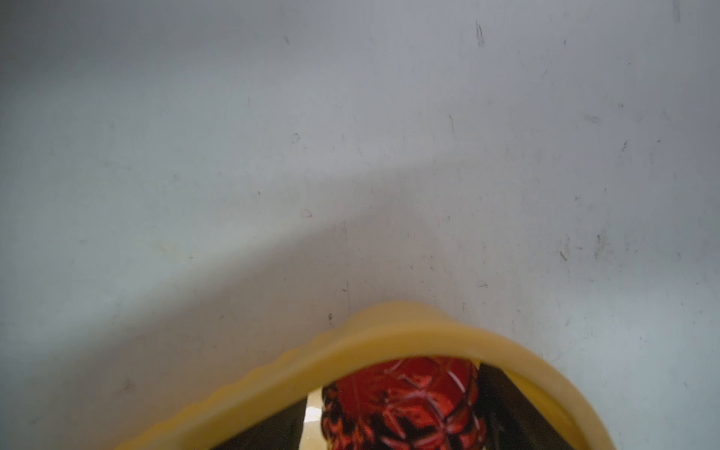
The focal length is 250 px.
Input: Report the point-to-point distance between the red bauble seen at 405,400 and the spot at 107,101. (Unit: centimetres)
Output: 16.5 cm.
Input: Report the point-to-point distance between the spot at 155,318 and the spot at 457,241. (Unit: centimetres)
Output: 14.3 cm.
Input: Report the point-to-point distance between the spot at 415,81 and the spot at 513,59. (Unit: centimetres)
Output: 5.0 cm.
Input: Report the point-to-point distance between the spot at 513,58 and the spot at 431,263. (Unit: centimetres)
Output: 10.1 cm.
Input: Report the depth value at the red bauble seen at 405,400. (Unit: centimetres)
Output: 7.3 cm.
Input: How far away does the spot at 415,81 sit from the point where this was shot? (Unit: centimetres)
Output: 12.0 cm.
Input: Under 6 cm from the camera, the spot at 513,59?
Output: No.
